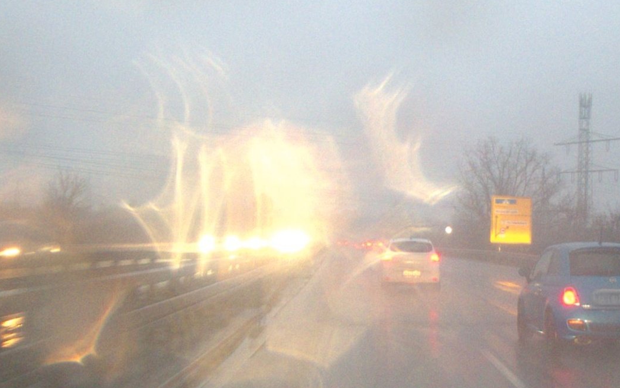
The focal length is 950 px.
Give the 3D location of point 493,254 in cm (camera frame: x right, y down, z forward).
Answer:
(1362, 425, 6998)

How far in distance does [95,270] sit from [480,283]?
5762 cm

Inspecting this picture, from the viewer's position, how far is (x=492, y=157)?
70.2m

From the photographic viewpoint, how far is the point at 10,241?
31.3 metres

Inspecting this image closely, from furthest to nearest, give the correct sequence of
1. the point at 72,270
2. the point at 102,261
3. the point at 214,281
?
the point at 214,281, the point at 102,261, the point at 72,270

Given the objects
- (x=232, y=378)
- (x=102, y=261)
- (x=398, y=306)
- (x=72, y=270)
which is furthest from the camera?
(x=398, y=306)

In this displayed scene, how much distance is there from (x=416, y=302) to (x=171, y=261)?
24.4 feet

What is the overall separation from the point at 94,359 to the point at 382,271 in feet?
53.9

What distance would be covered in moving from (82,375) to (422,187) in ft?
205

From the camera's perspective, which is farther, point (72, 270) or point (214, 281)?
point (214, 281)

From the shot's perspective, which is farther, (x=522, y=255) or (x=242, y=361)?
(x=522, y=255)

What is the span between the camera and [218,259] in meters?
52.6

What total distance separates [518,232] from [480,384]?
435 inches

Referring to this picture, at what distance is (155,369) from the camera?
10305 millimetres

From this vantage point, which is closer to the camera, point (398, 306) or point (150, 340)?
point (150, 340)

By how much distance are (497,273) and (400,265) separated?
45492 millimetres

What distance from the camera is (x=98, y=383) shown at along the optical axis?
9.42 m

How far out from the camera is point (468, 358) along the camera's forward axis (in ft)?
228

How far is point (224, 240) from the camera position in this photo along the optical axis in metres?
52.6

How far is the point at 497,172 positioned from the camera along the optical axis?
7008 cm

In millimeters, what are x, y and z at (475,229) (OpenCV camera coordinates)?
(12315, 2464, 70332)

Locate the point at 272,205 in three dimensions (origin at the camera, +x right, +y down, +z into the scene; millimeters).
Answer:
(-1327, 401, 34869)

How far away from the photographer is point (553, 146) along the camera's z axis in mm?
69265
